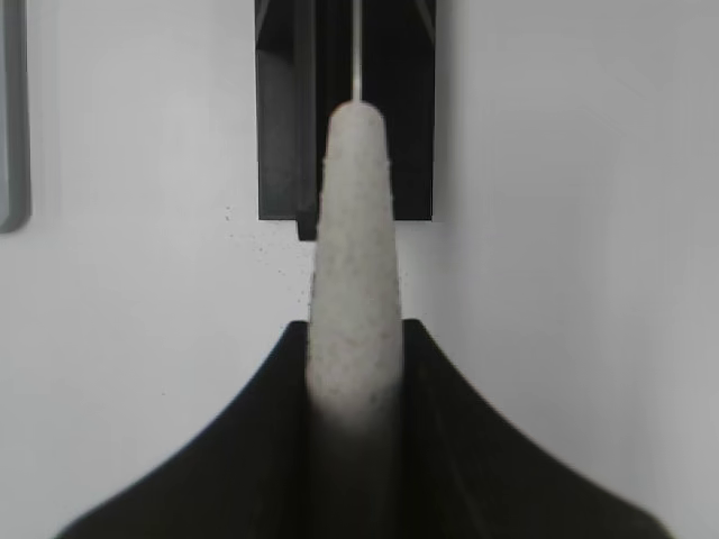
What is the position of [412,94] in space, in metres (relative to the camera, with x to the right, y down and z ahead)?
(0.022, -0.066, 0.236)

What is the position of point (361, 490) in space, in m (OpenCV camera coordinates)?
(0.000, 0.039, 0.089)

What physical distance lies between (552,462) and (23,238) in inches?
9.75

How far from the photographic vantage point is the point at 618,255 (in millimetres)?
251

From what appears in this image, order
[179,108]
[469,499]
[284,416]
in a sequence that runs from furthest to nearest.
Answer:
[179,108] > [284,416] > [469,499]

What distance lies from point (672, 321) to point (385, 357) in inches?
8.32

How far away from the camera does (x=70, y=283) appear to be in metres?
0.247

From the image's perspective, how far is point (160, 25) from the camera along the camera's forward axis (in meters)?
0.237

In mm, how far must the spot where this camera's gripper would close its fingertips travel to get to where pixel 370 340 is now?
28

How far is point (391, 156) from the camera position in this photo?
0.239 m

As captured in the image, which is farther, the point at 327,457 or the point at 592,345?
the point at 592,345

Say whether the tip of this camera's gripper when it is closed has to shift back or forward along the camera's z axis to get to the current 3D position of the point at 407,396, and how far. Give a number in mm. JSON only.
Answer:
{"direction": "back", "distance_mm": 26}

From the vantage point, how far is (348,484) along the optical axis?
0.089 meters

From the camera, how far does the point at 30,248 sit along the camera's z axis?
245mm

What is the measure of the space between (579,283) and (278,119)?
0.503ft

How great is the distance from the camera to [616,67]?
0.794ft

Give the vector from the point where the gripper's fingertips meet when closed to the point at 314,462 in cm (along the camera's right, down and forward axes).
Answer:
(-0.7, 1.0, -2.8)

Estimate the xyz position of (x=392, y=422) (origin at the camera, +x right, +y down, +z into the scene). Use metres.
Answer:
(0.005, 0.029, 0.093)

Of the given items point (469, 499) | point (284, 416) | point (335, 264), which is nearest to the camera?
point (469, 499)

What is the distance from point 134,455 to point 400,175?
177 mm

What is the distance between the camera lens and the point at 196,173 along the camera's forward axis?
24.3 centimetres

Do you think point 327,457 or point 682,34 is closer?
point 327,457

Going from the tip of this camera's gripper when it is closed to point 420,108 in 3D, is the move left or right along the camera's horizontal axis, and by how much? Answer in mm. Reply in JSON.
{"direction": "right", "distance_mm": 26}

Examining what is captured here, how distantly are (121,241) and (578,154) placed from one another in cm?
20.6

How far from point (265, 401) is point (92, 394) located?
0.668ft

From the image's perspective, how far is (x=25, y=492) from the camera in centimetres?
25.7

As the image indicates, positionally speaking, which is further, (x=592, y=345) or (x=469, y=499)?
(x=592, y=345)
